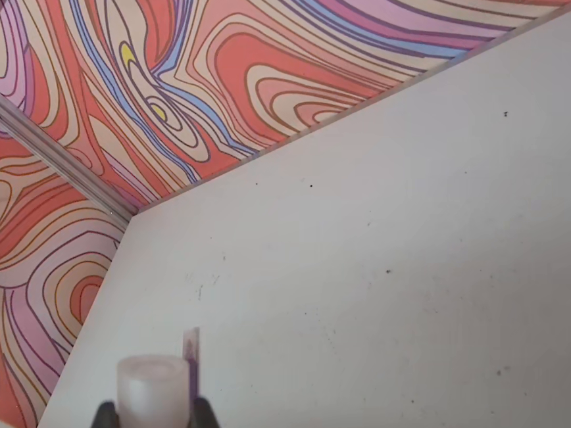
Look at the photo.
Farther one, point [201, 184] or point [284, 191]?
Point [201, 184] is more distant.

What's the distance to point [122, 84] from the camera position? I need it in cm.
Around 67 cm.

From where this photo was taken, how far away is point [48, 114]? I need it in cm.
It's roughly 75 cm from the lens.

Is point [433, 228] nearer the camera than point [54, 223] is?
yes

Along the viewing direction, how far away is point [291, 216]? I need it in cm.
The camera is 54 cm from point [291, 216].

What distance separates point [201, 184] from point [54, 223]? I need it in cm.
Straight line: 31 cm.

